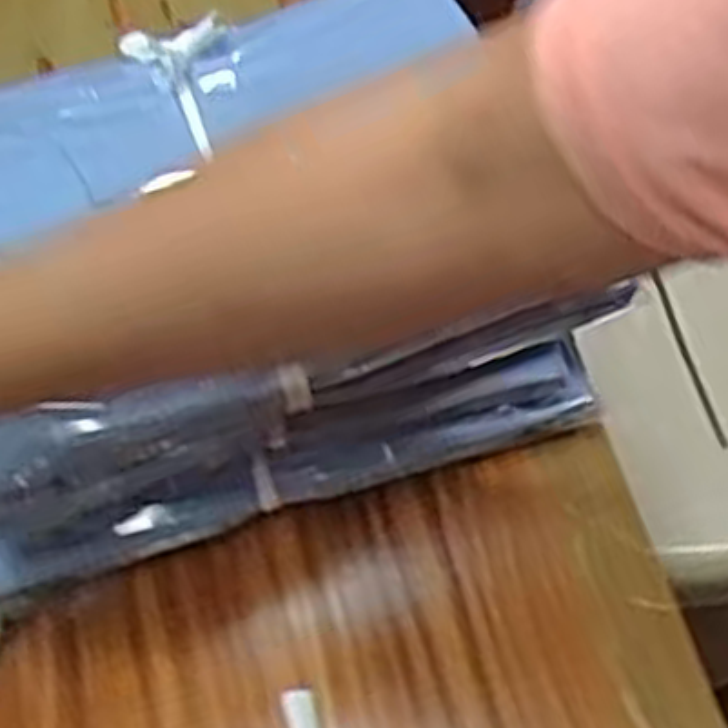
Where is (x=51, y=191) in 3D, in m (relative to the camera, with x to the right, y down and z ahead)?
(-0.131, -0.073, 0.564)

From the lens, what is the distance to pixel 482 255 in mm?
362

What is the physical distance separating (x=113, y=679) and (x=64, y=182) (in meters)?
0.205

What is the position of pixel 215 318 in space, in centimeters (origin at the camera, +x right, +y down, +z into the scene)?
(-4.2, -1.3, 38.2)

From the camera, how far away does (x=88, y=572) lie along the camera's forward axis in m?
0.523

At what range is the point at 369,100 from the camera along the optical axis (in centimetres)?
37.4

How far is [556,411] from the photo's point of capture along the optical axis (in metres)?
0.532

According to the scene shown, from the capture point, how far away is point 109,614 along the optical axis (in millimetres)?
527

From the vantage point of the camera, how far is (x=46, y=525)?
49.3 centimetres

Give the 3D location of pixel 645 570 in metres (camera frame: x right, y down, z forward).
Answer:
(0.112, 0.082, 0.524)

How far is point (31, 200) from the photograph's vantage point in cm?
56.2

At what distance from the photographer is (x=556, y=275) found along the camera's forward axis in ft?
1.194

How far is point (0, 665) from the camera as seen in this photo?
514 millimetres
